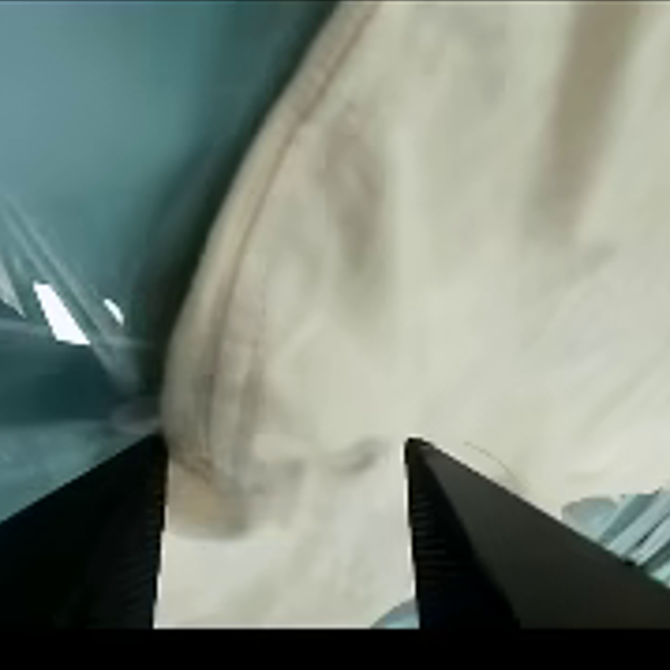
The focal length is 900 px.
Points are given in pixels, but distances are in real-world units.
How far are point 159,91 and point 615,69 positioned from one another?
0.379ft

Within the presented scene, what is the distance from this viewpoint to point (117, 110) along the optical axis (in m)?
0.126

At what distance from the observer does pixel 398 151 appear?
6.80 inches

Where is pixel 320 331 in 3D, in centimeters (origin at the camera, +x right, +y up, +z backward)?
(-0.3, 0.1, -19.9)

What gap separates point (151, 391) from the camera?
0.575ft

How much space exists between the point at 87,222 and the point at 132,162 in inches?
0.45

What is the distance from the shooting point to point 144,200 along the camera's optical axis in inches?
5.51

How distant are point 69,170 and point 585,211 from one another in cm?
15.3

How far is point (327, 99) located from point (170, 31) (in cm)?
3.6

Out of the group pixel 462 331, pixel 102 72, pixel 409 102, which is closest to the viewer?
pixel 102 72

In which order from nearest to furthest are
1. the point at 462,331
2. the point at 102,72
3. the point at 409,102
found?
the point at 102,72, the point at 409,102, the point at 462,331

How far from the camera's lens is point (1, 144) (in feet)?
0.389

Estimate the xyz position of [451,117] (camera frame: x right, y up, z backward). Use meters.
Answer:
(0.023, 0.042, -0.175)

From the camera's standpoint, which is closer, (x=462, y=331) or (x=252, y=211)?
(x=252, y=211)

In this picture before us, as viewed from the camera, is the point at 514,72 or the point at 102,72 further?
the point at 514,72

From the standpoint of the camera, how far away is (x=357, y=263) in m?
0.190

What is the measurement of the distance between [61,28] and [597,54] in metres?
0.121

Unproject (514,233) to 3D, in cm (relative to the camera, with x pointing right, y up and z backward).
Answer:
(4.4, 2.5, -22.5)

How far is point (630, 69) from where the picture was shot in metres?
0.204

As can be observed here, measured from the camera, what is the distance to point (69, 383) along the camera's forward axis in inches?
6.24

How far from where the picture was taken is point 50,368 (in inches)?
6.00

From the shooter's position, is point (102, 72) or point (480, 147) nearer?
point (102, 72)

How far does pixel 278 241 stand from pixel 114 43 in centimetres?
5.8
